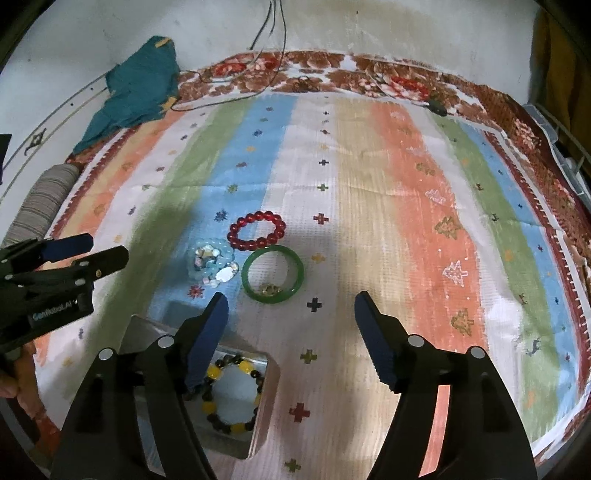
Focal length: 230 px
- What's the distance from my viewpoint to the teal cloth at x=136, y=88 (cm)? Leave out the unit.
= 55.9
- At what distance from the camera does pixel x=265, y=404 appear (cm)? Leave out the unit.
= 13.4
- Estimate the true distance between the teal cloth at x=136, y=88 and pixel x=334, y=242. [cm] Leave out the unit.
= 92.5
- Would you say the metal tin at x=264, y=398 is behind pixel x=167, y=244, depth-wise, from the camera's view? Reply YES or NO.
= NO.
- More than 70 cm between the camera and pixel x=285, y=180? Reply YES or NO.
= NO.
